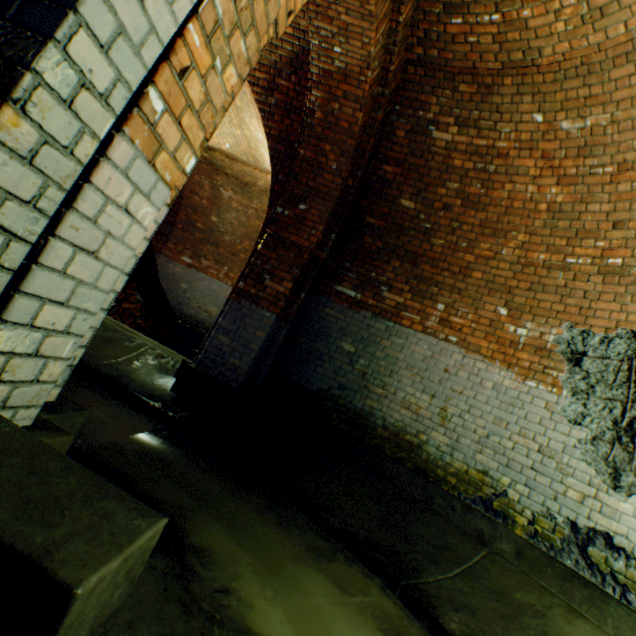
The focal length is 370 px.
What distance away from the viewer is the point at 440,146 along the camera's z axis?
4731mm

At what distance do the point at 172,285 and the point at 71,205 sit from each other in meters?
10.6

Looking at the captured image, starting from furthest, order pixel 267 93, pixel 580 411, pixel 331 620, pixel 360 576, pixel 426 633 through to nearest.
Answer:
1. pixel 267 93
2. pixel 580 411
3. pixel 360 576
4. pixel 426 633
5. pixel 331 620

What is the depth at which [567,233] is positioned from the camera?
14.1ft

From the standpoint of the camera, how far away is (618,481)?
3446mm

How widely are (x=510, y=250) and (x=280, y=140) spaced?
3.57m

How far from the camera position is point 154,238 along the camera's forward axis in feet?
36.8

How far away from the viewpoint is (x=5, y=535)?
640 mm

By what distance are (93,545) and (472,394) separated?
14.9 ft

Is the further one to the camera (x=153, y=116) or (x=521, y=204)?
(x=521, y=204)

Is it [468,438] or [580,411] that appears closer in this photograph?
[580,411]

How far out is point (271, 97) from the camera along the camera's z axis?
5.22 m

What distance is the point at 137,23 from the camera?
3.36 ft

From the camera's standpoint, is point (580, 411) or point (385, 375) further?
point (385, 375)

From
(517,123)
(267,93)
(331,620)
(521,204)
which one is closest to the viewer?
(331,620)

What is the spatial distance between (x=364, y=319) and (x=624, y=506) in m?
3.28

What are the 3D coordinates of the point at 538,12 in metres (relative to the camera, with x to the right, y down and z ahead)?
(1.85, -2.58, 3.13)

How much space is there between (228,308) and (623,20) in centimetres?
467

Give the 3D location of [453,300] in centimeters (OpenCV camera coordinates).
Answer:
(182, -24, 506)

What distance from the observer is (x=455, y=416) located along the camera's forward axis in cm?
461

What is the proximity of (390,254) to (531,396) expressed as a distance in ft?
8.32

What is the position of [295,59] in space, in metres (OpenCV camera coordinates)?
(-0.29, -3.37, 4.75)

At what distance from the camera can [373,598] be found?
106 inches
